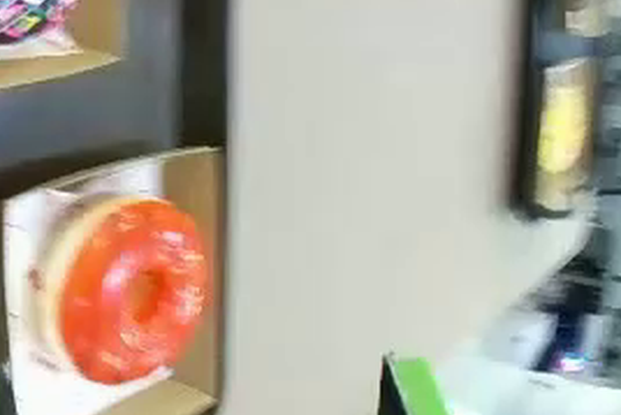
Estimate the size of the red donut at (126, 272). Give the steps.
Real span ~ 8.8 cm
Edge pixels: (80, 372), (165, 202)
Span in the image = sqrt((165 - 80)**2 + (372 - 202)**2) = 190 px
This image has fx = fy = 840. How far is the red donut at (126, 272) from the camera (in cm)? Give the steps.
Distance = focal length * real span / span in the image = 840 * 8.8 / 190 = 38.9 cm
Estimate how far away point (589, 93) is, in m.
0.925
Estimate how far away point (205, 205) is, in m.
0.421
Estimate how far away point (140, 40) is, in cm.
41.4
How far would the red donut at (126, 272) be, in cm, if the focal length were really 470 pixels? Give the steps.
Distance = focal length * real span / span in the image = 470 * 8.8 / 190 = 21.8 cm
